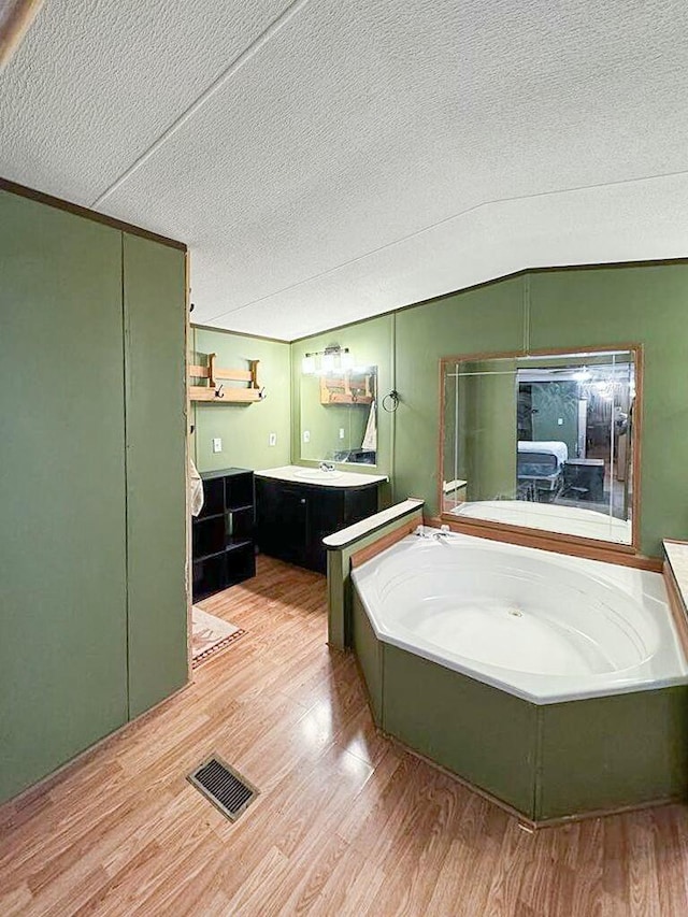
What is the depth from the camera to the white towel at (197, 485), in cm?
252.7
